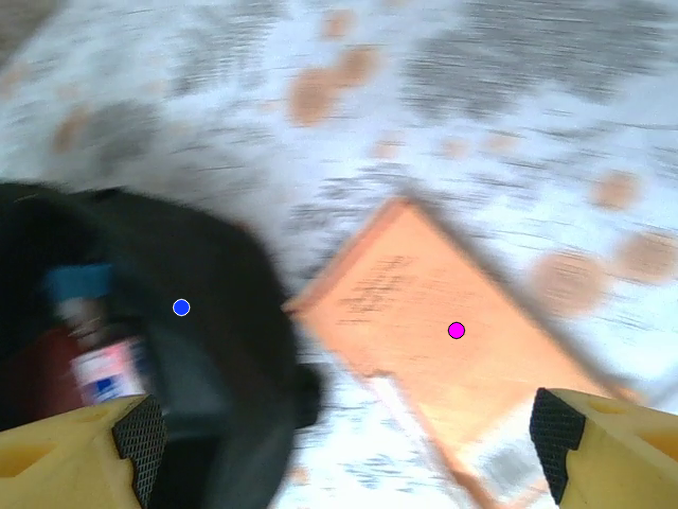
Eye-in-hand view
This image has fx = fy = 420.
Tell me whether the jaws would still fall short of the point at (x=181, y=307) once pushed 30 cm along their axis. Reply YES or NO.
NO

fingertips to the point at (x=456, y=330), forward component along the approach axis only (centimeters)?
12.7

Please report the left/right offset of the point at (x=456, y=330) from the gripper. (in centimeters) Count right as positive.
6.5

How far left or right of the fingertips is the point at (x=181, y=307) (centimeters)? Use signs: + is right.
-9.2

